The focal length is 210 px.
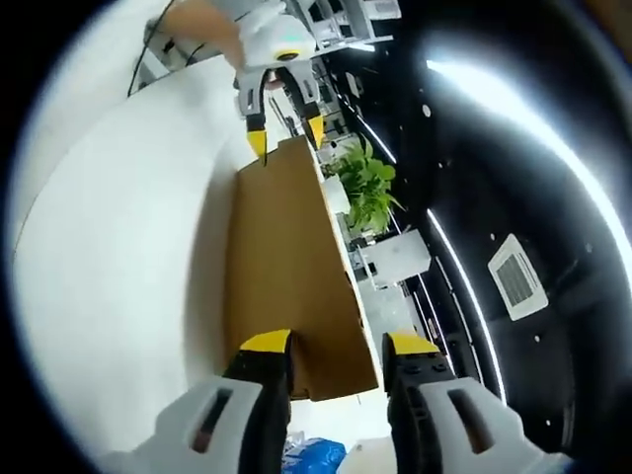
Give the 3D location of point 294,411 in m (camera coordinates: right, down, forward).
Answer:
(-0.044, 0.195, 0.176)

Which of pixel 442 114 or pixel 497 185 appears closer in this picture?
pixel 497 185

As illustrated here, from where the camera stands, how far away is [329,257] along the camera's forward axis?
0.476 feet

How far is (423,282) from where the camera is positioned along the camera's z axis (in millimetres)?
5350

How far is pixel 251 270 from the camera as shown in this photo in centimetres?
17.2

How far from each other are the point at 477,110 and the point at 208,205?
106.54 inches

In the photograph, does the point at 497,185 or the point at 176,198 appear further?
the point at 497,185

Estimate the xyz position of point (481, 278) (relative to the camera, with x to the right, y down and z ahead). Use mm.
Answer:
(2460, 631, 2771)

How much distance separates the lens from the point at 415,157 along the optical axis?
3.756 meters

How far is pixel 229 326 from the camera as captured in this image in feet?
0.498

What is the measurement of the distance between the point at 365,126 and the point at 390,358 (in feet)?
19.202

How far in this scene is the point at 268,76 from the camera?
7.72 inches

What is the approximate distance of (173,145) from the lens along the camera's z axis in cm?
14.5

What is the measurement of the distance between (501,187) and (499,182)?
2.45 inches

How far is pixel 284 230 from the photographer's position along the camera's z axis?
180 millimetres

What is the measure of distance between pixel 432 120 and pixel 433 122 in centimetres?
3.8

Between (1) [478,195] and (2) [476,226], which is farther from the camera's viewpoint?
(2) [476,226]
